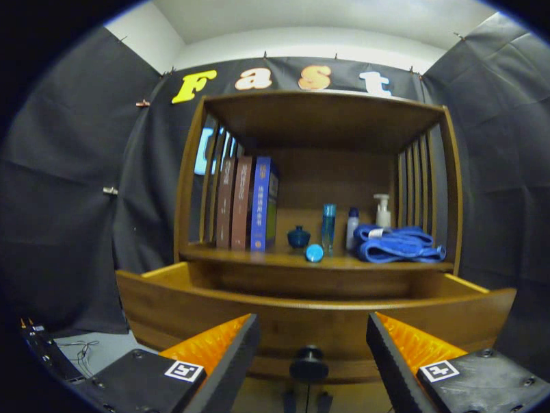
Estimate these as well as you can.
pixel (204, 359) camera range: 81 millimetres.
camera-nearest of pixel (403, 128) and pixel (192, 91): Pixel (403, 128).
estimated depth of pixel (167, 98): 1290 millimetres.
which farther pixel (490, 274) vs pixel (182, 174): Pixel (490, 274).
